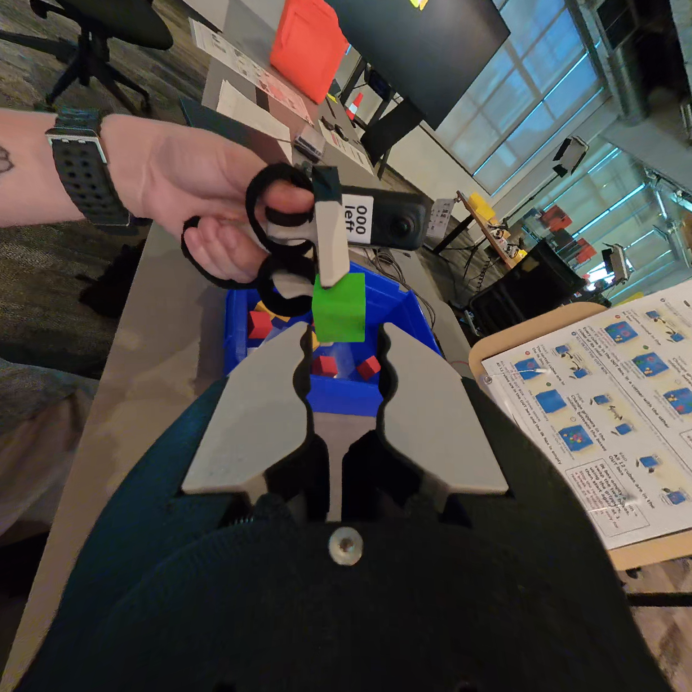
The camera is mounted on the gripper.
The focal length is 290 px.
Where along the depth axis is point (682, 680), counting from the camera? Approximately 1.782 m.
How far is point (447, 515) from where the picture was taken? Approximately 0.065 m.
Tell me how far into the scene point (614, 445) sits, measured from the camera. Approximately 0.400 m.
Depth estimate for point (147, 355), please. Approximately 0.290 m.
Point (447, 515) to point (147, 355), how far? Approximately 0.316 m.
